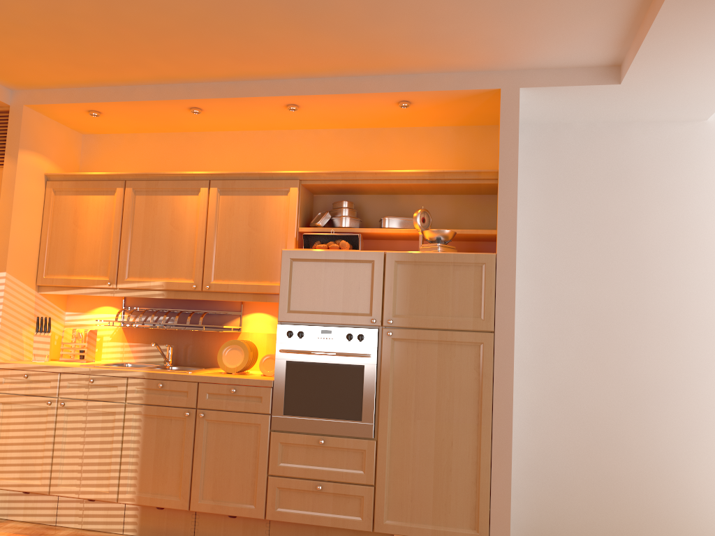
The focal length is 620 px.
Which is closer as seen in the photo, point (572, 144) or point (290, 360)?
point (290, 360)

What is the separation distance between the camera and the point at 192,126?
4271 mm

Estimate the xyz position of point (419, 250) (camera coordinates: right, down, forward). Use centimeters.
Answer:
(35, -10, 347)

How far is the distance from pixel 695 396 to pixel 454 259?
5.36ft

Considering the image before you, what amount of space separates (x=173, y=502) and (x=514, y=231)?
7.93ft

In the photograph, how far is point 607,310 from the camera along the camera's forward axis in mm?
3697

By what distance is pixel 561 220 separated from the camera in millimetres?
3805

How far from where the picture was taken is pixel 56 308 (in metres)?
4.34

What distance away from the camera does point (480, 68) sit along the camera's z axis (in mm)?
3362

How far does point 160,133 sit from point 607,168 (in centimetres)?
303

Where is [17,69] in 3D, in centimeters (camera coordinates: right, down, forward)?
(-202, -118, 367)

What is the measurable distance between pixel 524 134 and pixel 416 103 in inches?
30.2

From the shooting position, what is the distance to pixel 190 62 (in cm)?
346

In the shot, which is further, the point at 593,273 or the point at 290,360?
the point at 593,273

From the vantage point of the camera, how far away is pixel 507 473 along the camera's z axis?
3147mm

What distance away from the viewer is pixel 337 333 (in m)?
3.41

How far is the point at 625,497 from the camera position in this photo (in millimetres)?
3567

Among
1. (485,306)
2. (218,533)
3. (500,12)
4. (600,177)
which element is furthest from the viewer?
(600,177)

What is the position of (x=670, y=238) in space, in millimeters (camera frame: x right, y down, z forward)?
(1855, -176, 3667)

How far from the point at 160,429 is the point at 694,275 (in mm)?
3231

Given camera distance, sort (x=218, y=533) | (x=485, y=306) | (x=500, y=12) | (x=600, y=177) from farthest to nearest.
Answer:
(x=600, y=177) → (x=218, y=533) → (x=485, y=306) → (x=500, y=12)

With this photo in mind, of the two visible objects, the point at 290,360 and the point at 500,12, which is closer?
the point at 500,12

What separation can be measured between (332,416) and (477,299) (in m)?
1.01
